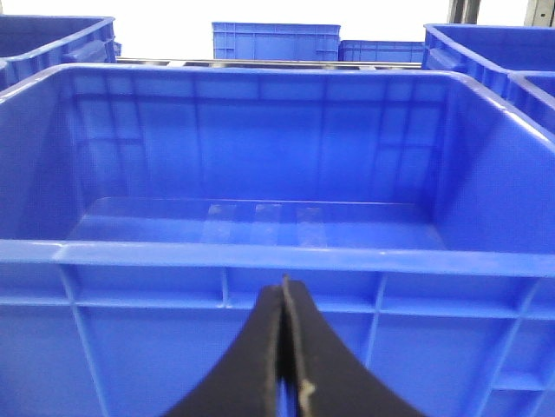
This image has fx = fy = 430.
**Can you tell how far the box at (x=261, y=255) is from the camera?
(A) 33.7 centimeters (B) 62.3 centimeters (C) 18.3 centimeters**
C

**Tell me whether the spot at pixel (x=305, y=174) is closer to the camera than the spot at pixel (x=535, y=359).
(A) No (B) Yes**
A

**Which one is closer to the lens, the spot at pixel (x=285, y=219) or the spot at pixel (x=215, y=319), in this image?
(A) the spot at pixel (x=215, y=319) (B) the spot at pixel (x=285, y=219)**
A

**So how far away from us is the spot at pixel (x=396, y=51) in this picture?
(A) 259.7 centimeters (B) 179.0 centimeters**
B

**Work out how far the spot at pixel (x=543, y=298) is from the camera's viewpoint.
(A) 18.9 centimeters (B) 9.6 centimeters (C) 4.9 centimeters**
A

